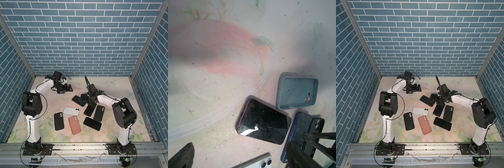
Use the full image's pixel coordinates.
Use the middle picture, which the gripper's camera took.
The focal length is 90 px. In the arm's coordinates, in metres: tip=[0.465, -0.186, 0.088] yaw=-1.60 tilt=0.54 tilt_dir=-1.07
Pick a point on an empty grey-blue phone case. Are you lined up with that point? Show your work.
Empty grey-blue phone case: at (295, 88)
Where the gripper would land: (217, 114)
Error right in the picture ≈ 0.203 m
Error up in the picture ≈ 0.027 m
Picture right, in the arm's axes = (cos(yaw), sin(yaw)) = (cos(-1.60), sin(-1.60)) = (-0.029, -1.000)
Picture up, in the arm's axes = (-sin(yaw), cos(yaw)) = (1.000, -0.029)
Move = error right × picture right + error up × picture up = 0.203 × (-0.029, -1.000) + 0.027 × (1.000, -0.029) = (0.021, -0.204) m
Target = tip + move = (0.465, -0.186) + (0.021, -0.204) = (0.486, -0.390) m
Length of the move = √(0.021² + (-0.204)²) = 0.205 m
Lined up (within 0.02 m)? 0.205 ≥ 0.02, so no
